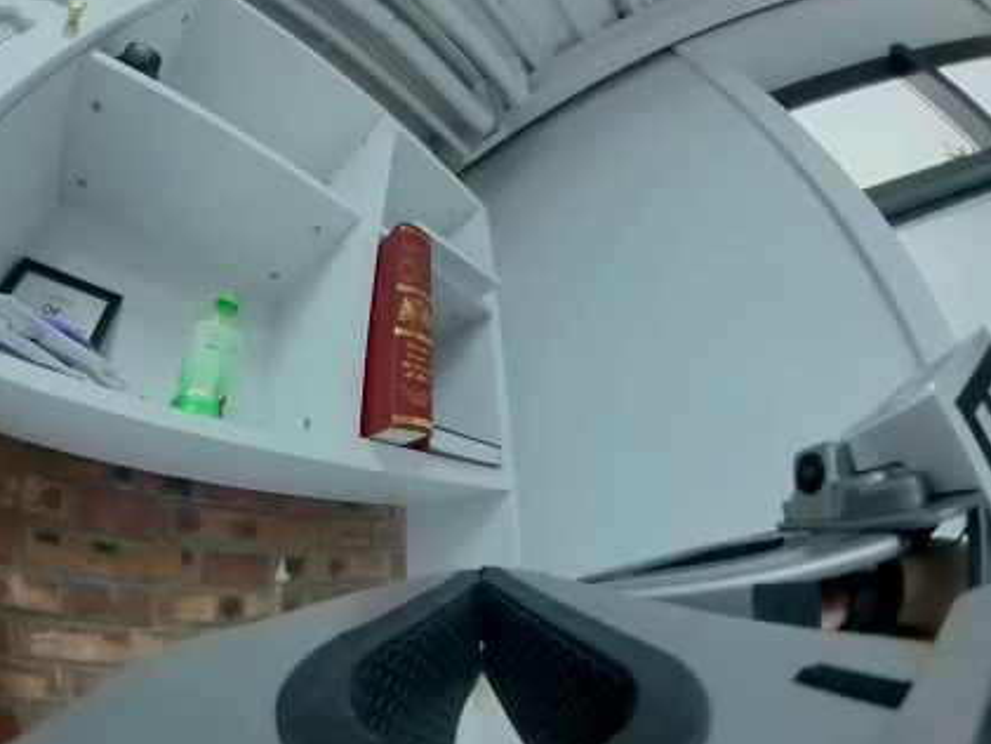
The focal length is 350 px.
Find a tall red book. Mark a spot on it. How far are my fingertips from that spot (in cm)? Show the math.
Where the fingertips would meet: pixel (500, 562), depth ≈ 11.0 cm
Tall red book: pixel (406, 337), depth ≈ 36.0 cm
Ahead = object depth − fingertip depth = 36.0 − 11.0 = 25.0 cm
Right of the fingertips ≈ -8.0 cm
Down from the fingertips ≈ -11.7 cm
Total distance = √(ahead² + right² + down²) = √(25.0² + (-8.0)² + (-11.7)²) = 28.7 cm
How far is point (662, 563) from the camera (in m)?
0.13
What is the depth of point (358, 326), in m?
0.38
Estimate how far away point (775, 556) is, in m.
0.09
